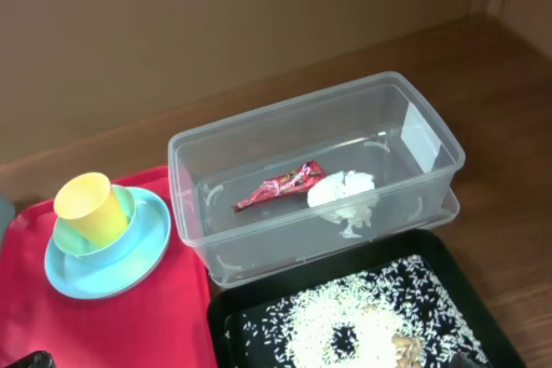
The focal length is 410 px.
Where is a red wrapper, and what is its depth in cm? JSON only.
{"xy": [297, 181], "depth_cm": 55.2}
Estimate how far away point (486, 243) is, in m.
0.465
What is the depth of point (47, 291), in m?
0.548
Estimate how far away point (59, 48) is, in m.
0.614
